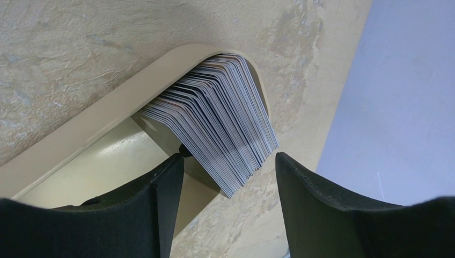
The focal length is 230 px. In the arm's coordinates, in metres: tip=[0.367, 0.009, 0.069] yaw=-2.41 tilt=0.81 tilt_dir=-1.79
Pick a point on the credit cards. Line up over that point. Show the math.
Credit cards: pixel (220, 119)
Going straight down, the gripper lands at: (229, 156)
Gap right in the image: about -0.008 m
Gap up in the image: about 0.029 m
Image right, in the arm's axes = (cos(yaw), sin(yaw)) = (cos(-2.41), sin(-2.41)) = (-0.744, -0.668)
Image up, in the arm's axes = (-sin(yaw), cos(yaw)) = (0.668, -0.744)
Move = gap right * image right + gap up * image up = -0.008 * (-0.744, -0.668) + 0.029 * (0.668, -0.744) = (0.025, -0.016) m
Target = tip + move = (0.367, 0.009) + (0.025, -0.016) = (0.392, -0.007) m
Length of the move = sqrt(0.025^2 + (-0.016)^2) = 0.030 m
Lined up already (within 0.02 m)? 0.030 >= 0.02, so no
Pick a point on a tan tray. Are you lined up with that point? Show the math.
Tan tray: pixel (102, 115)
Going straight down, the gripper lands at: (229, 156)
Gap right in the image: about -0.061 m
Gap up in the image: about 0.036 m
Image right, in the arm's axes = (cos(yaw), sin(yaw)) = (cos(-2.41), sin(-2.41)) = (-0.744, -0.668)
Image up, in the arm's axes = (-sin(yaw), cos(yaw)) = (0.668, -0.744)
Move = gap right * image right + gap up * image up = -0.061 * (-0.744, -0.668) + 0.036 * (0.668, -0.744) = (0.069, 0.014) m
Target = tip + move = (0.367, 0.009) + (0.069, 0.014) = (0.436, 0.023) m
Length of the move = sqrt(0.069^2 + 0.014^2) = 0.070 m
Lined up (within 0.02 m)? 0.070 >= 0.02, so no
